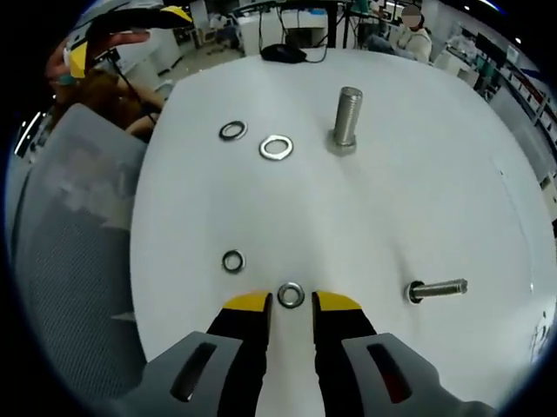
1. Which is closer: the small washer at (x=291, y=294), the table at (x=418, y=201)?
The small washer
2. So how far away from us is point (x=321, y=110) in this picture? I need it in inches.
8.1 inches
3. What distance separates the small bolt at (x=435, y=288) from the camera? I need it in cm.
8.3 centimetres
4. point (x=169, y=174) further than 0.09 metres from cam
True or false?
True
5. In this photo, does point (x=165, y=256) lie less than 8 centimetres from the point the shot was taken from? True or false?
False
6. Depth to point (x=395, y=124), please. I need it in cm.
19.4 centimetres
